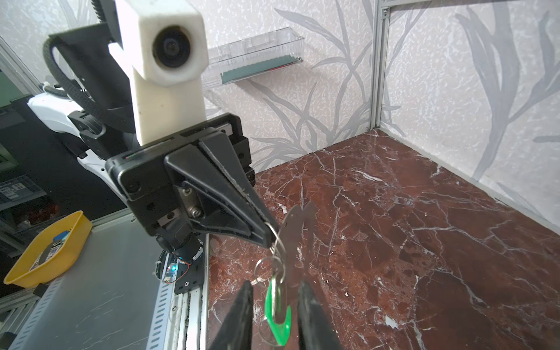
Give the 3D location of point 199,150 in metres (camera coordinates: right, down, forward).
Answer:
(-0.052, -0.017, 0.139)

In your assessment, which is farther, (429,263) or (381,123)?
(381,123)

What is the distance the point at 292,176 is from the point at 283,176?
32 millimetres

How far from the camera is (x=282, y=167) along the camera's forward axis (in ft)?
2.482

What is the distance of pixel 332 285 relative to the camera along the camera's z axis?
410 mm

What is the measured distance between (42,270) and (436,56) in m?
1.253

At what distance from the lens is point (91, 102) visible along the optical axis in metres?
0.166

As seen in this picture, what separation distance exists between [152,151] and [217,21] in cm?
59.4

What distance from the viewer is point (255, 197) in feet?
0.398

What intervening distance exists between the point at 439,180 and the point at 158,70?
676 mm

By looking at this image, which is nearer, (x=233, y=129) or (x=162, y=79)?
(x=162, y=79)

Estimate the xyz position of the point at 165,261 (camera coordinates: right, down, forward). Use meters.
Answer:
(-0.302, 0.225, 0.557)

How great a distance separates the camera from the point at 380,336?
33.3 cm

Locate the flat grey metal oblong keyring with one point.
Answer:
[280, 303]

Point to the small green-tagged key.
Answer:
(280, 328)

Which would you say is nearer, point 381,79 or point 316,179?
point 316,179

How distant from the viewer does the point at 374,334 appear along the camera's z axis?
336 mm

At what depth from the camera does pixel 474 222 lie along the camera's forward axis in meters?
0.432

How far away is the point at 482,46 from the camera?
0.433 metres
